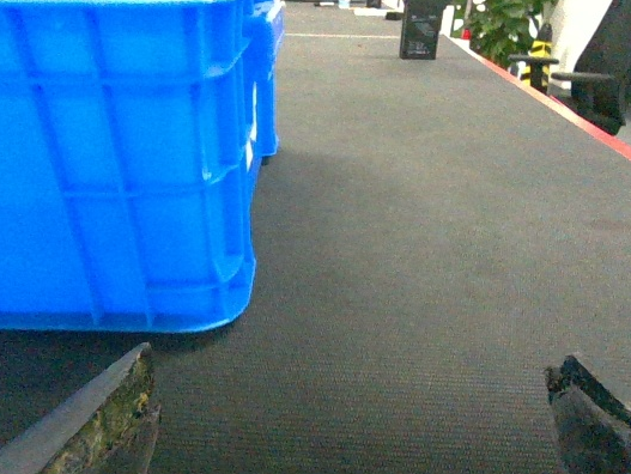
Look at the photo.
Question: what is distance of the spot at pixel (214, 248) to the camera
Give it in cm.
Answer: The distance between the lens and the spot at pixel (214, 248) is 24.6 centimeters.

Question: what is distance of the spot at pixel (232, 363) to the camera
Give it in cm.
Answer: The distance between the lens and the spot at pixel (232, 363) is 25.1 centimeters.

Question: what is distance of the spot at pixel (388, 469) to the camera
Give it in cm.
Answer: The distance between the lens and the spot at pixel (388, 469) is 21.5 centimeters.

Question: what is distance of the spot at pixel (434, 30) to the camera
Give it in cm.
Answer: The distance between the lens and the spot at pixel (434, 30) is 103.2 centimeters.

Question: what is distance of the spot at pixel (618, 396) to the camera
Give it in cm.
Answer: The distance between the lens and the spot at pixel (618, 396) is 8.6 centimeters.

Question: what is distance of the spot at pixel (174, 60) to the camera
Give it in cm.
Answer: The distance between the lens and the spot at pixel (174, 60) is 19.4 centimeters.

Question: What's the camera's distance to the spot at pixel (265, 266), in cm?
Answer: From the lens, the spot at pixel (265, 266) is about 32.8 centimeters away.

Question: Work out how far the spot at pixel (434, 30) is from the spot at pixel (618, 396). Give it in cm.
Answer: distance from the spot at pixel (434, 30) to the spot at pixel (618, 396) is roughly 107.0 centimeters

